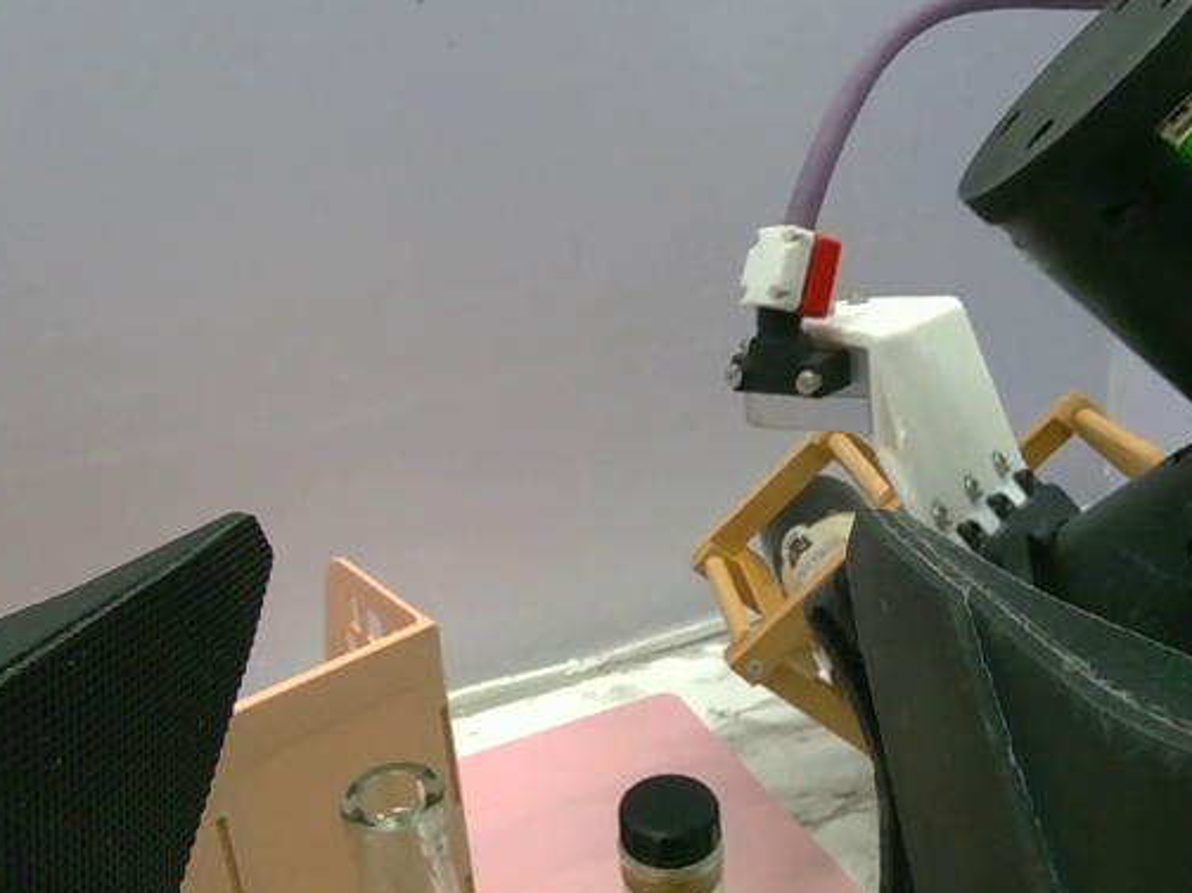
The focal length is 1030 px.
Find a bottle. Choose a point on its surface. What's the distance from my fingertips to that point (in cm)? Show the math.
Where the fingertips would meet: pixel (554, 535), depth ≈ 14.9 cm
Bottle: pixel (667, 813), depth ≈ 28.0 cm
Forward = object depth - fingertip depth = 28.0 - 14.9 = 13.1 cm
Right of the fingertips ≈ 2.4 cm
Down from the fingertips ≈ 9.3 cm
Total distance = sqrt(forward^2 + right^2 + down^2) = sqrt(13.1^2 + 2.4^2 + 9.3^2) = 16.2 cm
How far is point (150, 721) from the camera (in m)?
0.110
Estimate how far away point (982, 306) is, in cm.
88.4
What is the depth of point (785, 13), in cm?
72.8
